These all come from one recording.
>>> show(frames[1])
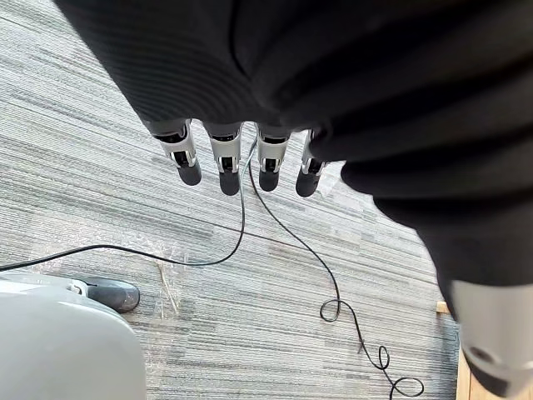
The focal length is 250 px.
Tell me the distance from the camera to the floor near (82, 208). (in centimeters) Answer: 56.3 cm.
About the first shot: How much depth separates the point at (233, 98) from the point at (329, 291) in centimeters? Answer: 71.8 cm.
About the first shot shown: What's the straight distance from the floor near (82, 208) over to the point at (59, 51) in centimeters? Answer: 37.5 cm.
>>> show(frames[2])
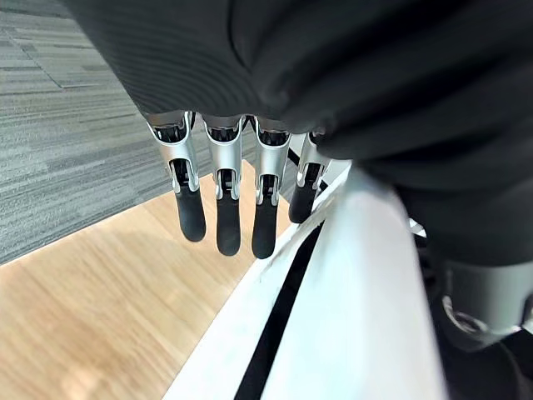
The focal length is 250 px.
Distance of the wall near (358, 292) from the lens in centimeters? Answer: 5.3 cm.
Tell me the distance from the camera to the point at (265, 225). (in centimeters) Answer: 14.6 cm.
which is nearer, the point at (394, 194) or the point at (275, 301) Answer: The point at (394, 194).
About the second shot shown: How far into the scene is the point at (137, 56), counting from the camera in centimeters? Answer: 6.5 cm.
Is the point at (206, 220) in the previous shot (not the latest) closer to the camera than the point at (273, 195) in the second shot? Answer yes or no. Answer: No.
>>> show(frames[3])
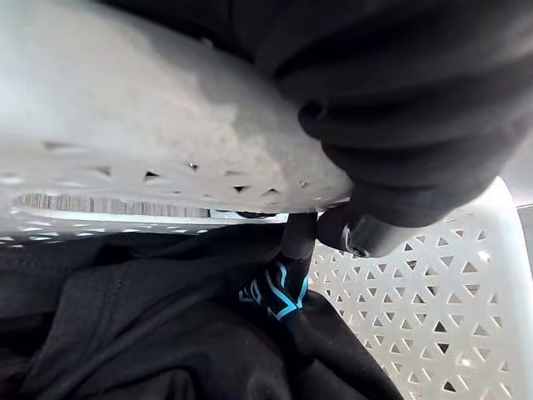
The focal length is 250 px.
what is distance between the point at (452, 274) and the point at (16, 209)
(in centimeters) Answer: 17.8 cm.
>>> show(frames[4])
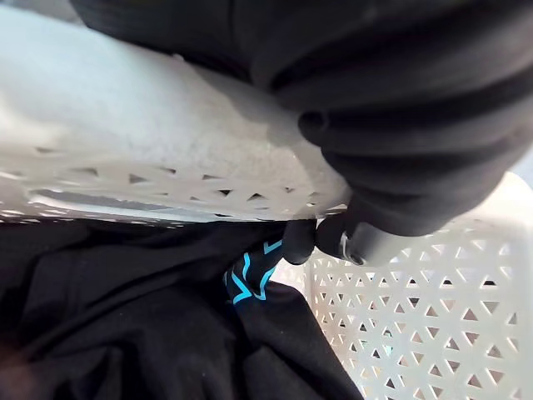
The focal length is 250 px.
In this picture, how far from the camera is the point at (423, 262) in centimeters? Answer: 14.2 cm.
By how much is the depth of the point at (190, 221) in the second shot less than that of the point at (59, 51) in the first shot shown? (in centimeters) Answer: 44.6 cm.
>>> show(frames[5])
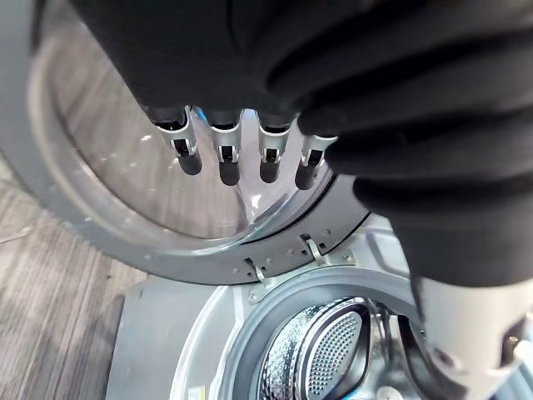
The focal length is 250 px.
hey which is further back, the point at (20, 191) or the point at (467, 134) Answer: The point at (20, 191).
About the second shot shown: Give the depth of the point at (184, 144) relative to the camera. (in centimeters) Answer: 11.8 cm.
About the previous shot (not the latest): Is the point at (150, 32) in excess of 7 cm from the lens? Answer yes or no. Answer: No.
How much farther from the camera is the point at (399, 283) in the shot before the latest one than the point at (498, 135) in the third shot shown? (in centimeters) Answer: 10.4 cm.
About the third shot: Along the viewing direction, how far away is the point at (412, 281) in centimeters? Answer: 15.0 cm.
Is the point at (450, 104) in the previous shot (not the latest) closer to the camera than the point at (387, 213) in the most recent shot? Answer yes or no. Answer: Yes.
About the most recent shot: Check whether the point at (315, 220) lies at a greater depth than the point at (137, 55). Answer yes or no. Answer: Yes.
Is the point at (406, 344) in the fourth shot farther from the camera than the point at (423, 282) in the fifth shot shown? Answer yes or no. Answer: Yes.
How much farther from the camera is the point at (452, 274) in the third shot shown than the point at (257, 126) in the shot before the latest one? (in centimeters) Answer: 6.9 cm.
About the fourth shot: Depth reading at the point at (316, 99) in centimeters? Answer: 5.4 cm.
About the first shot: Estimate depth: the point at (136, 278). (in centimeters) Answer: 58.6 cm.
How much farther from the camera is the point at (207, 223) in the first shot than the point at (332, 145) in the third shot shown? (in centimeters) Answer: 60.8 cm.
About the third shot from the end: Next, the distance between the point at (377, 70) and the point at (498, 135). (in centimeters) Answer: 2.9 cm.
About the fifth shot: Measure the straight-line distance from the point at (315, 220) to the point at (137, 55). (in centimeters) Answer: 29.5 cm.
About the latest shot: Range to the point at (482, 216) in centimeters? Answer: 6.4 cm.
